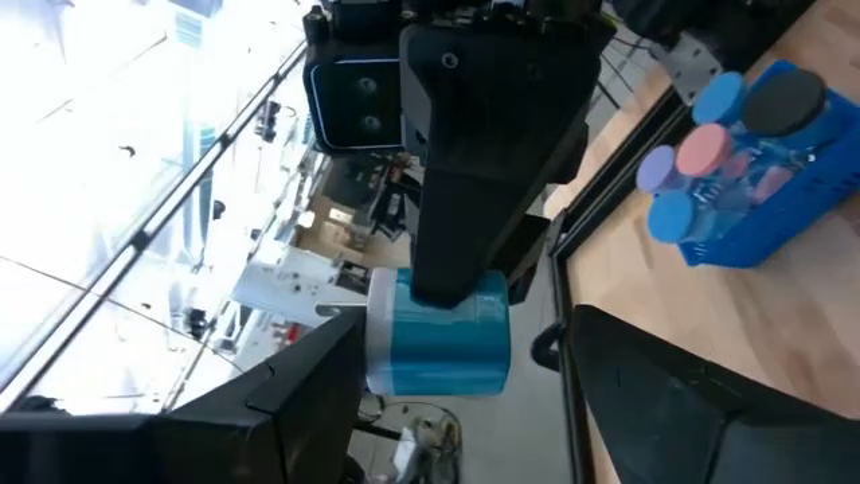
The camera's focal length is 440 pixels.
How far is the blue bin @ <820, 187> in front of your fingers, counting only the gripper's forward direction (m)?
0.212m along the approach axis.

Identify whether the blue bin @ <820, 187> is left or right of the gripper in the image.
Right.

